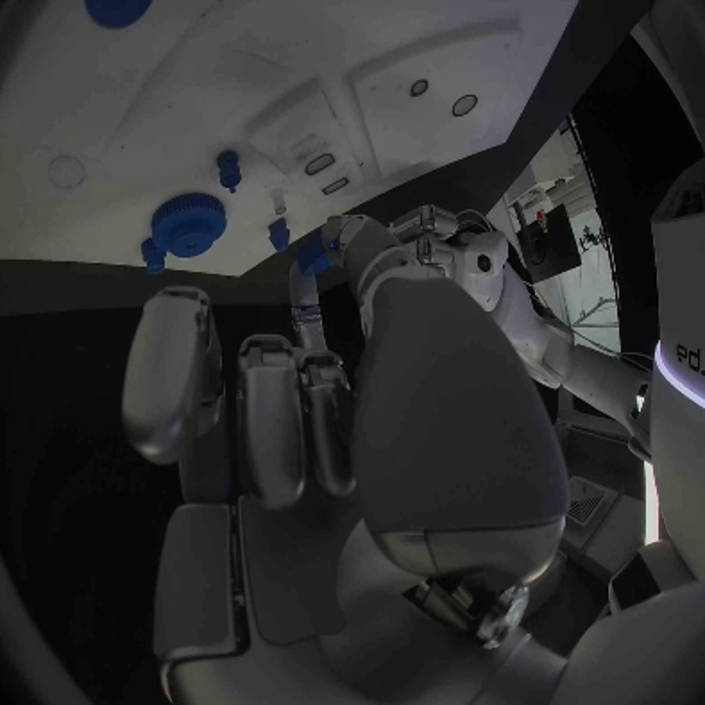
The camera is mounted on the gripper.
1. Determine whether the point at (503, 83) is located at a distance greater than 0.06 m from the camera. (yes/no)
Yes.
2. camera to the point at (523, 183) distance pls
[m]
Close to 1.155 m.
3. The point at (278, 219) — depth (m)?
About 0.226 m.
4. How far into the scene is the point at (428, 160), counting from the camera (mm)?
205 mm or so.
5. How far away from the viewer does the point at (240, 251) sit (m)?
Roughly 0.256 m.
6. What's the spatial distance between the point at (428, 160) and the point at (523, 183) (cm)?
I'd say 157.1 cm.
